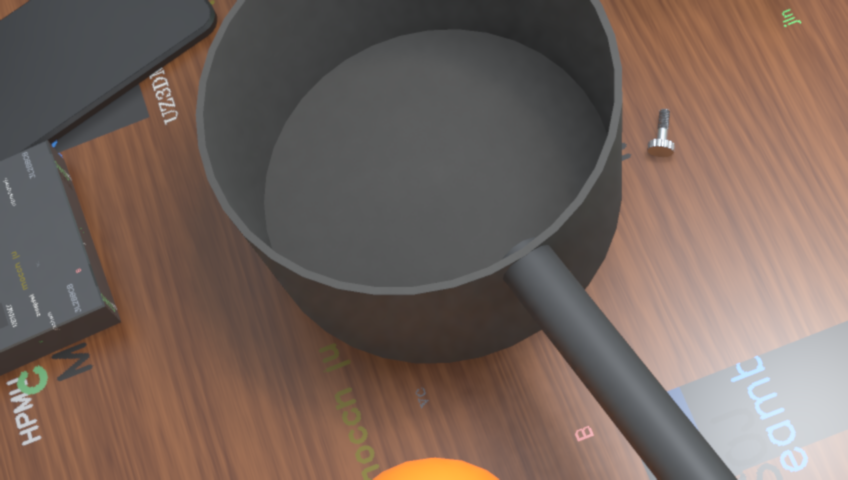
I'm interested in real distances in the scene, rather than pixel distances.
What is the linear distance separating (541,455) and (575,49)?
17.6 centimetres

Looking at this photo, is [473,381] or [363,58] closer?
[473,381]

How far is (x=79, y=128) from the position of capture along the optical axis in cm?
72.7

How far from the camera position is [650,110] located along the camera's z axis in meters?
0.69

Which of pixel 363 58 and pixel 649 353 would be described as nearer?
pixel 649 353

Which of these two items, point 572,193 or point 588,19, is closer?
point 588,19

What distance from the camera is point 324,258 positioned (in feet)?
2.23

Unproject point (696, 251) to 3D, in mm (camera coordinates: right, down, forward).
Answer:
(118, 5, 660)

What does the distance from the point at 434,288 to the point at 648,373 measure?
8.6 centimetres

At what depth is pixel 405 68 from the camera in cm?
70.9

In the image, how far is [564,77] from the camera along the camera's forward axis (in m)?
0.69

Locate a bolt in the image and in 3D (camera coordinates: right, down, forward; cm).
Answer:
(661,140), at (10.4, -4.4, 66.8)

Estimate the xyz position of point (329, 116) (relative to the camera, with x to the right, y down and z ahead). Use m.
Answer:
(-0.044, -0.057, 0.706)

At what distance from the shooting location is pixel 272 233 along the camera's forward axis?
0.69 meters

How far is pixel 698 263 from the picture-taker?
657mm

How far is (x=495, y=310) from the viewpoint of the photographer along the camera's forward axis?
606mm

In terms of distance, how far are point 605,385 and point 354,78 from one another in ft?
0.78

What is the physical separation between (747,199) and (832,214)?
3.6 centimetres
